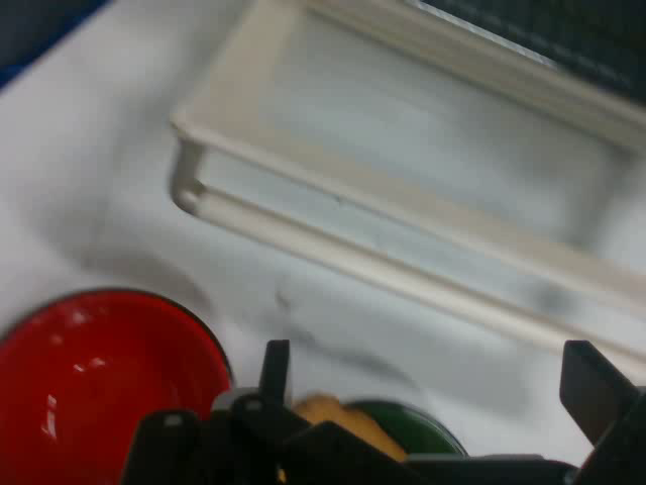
### Find the real distance, not the image one, between the surface at (612, 252) and the surface at (514, 181). Use cm.
10.0

### the surface at (112, 296) vs the surface at (612, 252), which is further away
surface at (612, 252)

### What's the straight distance from the surface at (79, 71) over to the surface at (153, 331)? Use cm.
20.3

### the camera and the surface at (98, 245) less than 100 cm apart? True or false?
true

### Please tell me whether the surface at (514, 181) or the surface at (153, 331) is farther from the camera.
surface at (514, 181)

